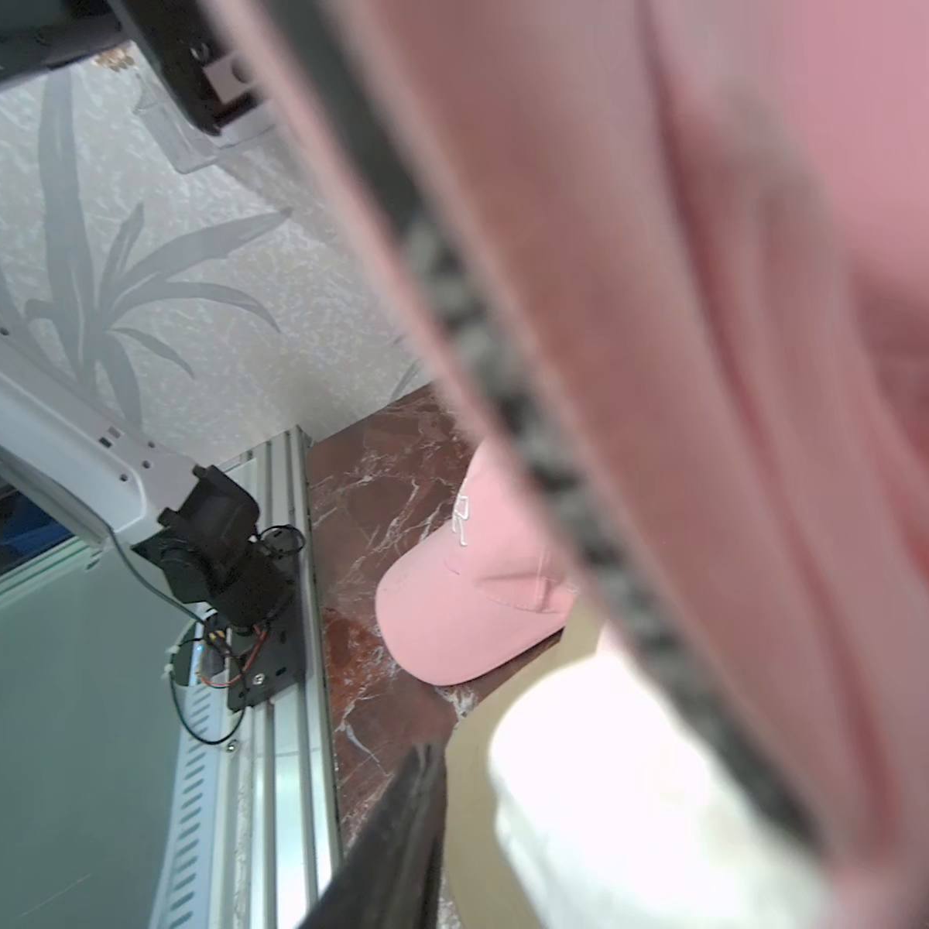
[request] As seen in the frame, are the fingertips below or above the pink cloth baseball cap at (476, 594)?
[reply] below
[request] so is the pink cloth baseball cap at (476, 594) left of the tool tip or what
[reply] yes
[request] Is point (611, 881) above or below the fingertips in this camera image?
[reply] below
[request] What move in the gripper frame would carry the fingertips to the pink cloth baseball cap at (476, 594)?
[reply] left by 3.6 cm, then down by 18.3 cm, then forward by 26.8 cm
